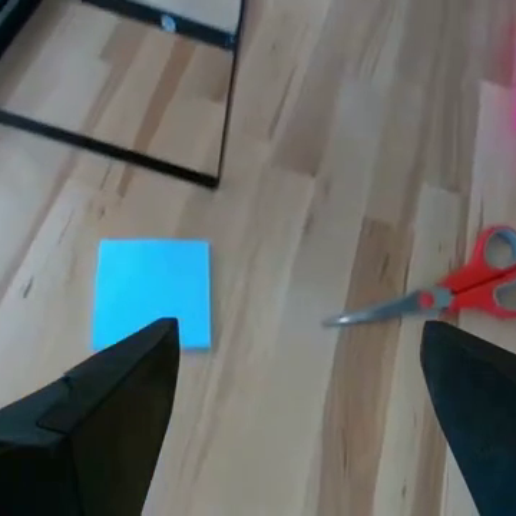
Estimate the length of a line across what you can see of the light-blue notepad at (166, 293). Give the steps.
Real size: about 7.7 cm
Endpoints: (94, 295), (209, 293)
Size in the image = sqrt((209 - 94)^2 + (295 - 293)^2) = 115 px
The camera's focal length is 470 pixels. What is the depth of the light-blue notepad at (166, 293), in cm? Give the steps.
Distance = focal length * real size / size in the image = 470 * 7.7 / 115 = 31.5 cm
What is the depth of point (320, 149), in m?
0.397
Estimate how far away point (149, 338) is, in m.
0.093
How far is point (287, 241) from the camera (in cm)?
35.8
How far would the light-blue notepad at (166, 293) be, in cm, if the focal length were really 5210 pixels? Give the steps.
Distance = focal length * real size / size in the image = 5210 * 7.7 / 115 = 348.8 cm
